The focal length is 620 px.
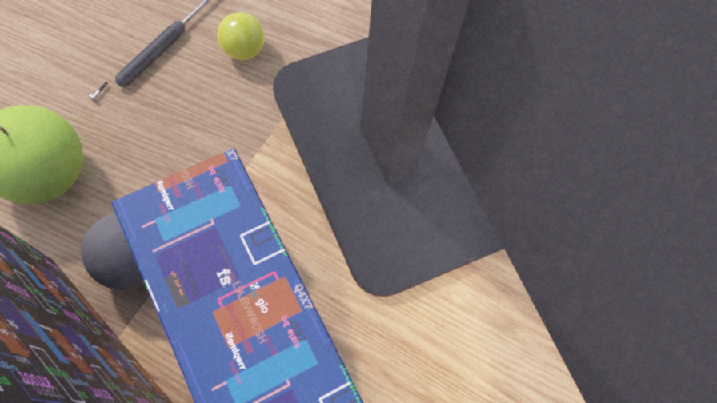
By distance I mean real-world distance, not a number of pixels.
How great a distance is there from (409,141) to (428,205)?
0.078 meters

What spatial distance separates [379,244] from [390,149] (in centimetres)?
7.7

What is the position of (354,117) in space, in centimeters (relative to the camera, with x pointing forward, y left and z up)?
(52.2, 0.3, 7.1)

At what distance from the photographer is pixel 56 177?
18.04 inches

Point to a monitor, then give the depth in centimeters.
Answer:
(543, 161), 29.8 centimeters

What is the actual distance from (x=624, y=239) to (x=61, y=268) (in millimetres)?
407

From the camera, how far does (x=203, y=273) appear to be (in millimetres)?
280

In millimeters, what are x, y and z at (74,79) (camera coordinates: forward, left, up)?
(539, 245, 105)

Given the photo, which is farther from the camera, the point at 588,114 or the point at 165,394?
the point at 165,394

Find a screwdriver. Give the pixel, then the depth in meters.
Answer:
[154, 49], 0.539 meters

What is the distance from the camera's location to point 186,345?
0.881 feet

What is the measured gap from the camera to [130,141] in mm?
520

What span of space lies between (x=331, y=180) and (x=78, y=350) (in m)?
0.236

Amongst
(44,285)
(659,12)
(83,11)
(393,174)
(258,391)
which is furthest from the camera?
(83,11)

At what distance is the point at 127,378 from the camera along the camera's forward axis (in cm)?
37.6

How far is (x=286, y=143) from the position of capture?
1.713ft

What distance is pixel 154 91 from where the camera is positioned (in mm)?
538

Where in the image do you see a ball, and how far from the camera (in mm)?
(241, 36), 519 mm

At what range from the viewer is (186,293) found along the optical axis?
0.907ft

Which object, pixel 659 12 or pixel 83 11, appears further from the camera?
pixel 83 11
